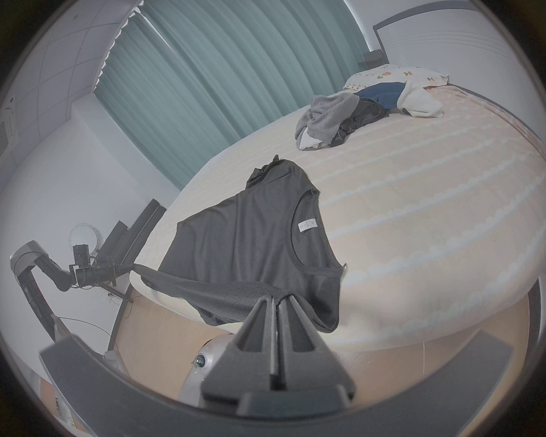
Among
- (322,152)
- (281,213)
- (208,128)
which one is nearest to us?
(281,213)

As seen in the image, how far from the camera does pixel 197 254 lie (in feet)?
1.25

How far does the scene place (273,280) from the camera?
21.6cm

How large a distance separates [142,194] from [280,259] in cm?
276.0

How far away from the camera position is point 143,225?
5.980 ft

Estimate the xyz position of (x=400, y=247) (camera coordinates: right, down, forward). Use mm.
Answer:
(166, 38, 152)

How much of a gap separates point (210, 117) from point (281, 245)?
1.82 m

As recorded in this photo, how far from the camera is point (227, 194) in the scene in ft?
1.82

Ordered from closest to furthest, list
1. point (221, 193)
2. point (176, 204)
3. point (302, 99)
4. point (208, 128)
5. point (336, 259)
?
point (336, 259), point (221, 193), point (176, 204), point (302, 99), point (208, 128)

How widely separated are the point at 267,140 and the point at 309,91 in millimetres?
891

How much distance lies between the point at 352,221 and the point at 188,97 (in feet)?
6.58

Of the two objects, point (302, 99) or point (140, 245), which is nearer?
point (302, 99)

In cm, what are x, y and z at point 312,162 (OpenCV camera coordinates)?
(10.9, -15.4, 38.6)

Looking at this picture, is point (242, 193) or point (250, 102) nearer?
point (242, 193)

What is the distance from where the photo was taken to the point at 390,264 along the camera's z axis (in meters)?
0.15

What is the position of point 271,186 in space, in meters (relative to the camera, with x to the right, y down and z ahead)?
(-0.003, -0.089, 0.407)

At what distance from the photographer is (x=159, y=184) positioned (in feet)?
6.96

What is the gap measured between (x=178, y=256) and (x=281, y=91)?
61.11 inches

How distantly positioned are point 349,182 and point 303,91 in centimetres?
139.2

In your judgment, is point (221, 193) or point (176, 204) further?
point (176, 204)

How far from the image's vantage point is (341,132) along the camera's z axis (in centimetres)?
36.8

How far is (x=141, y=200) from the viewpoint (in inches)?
74.90

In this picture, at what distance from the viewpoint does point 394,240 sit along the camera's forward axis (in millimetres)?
162
